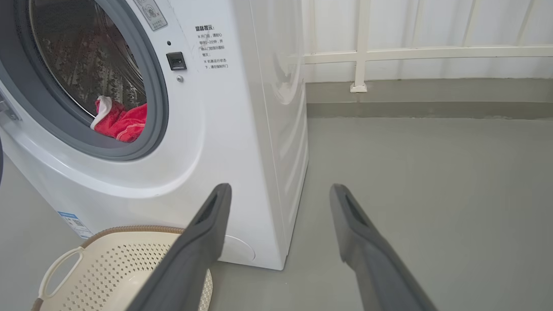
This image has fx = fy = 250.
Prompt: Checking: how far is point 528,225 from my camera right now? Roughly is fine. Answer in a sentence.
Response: It's about 0.53 m away.

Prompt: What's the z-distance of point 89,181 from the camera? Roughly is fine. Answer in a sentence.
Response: It's 0.49 m away.

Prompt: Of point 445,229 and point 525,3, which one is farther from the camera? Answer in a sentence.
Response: Point 525,3 sits farther back.

